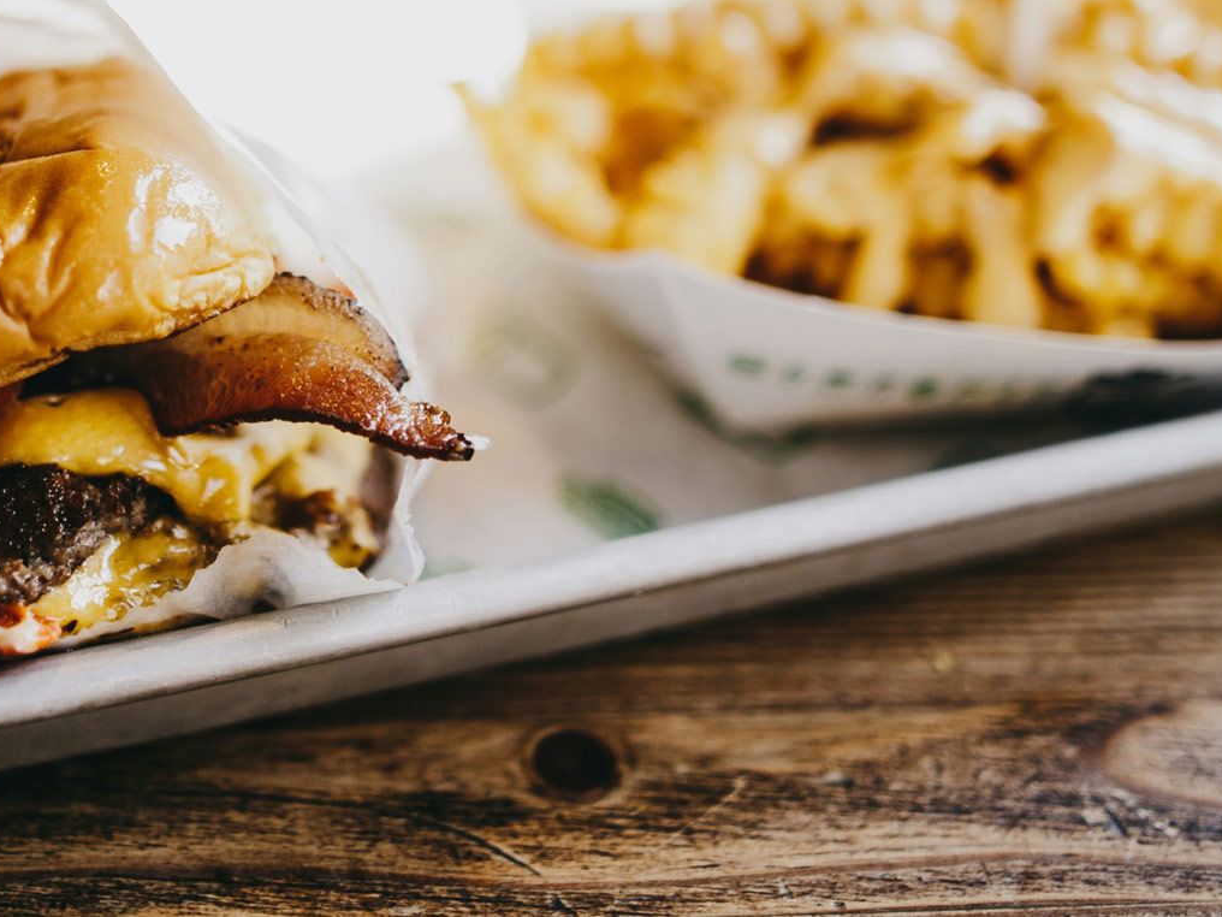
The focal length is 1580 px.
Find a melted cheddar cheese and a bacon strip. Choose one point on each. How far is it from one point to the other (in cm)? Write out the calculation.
Melted cheddar cheese: pixel (76, 448), depth ~ 21.8 cm
Bacon strip: pixel (273, 373), depth ~ 21.8 cm
Difference in the image plane ~ 2.9 cm
Depth difference = 21.8 - 21.8 = 0.0 cm
Total distance = sqrt(difference in the image plane**2 + depth difference**2) = sqrt(2.9**2 + 0.0**2) = 2.9 cm
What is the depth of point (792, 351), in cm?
28.7
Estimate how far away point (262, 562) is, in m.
0.219
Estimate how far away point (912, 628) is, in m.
0.265
